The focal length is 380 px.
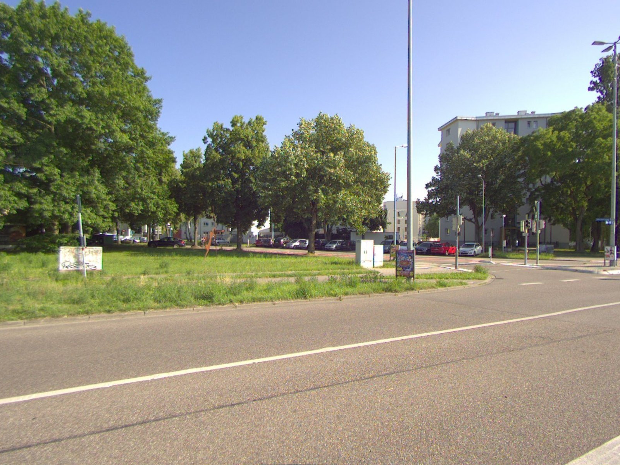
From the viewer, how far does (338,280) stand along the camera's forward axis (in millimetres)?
12034

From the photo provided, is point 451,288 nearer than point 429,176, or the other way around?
point 451,288

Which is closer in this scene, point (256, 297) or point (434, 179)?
point (256, 297)

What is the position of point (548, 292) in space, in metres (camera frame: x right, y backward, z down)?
(6.93, -11.32, 1.68)

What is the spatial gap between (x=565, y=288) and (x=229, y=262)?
15.0 metres

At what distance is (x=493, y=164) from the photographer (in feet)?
174

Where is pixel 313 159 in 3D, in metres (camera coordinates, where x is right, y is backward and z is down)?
(0.24, -28.55, -5.27)

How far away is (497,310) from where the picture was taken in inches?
332

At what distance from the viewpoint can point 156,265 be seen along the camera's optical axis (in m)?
18.1

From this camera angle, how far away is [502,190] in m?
51.1

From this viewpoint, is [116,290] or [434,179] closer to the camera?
[116,290]

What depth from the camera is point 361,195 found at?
3132cm

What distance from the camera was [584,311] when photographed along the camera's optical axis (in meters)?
8.26

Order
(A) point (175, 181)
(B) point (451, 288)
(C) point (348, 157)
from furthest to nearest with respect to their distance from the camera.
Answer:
(A) point (175, 181)
(C) point (348, 157)
(B) point (451, 288)

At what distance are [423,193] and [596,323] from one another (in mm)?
56174

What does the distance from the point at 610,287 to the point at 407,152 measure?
769 cm

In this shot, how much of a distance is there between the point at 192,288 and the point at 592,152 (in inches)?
1883

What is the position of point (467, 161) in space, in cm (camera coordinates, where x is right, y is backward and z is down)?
(2362, -5831, -1034)

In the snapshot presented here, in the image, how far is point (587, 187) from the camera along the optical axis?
154 feet

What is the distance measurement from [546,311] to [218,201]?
3255cm

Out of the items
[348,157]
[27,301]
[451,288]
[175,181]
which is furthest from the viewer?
[175,181]

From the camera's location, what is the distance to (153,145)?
34.0 meters

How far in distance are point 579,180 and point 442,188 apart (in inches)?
674
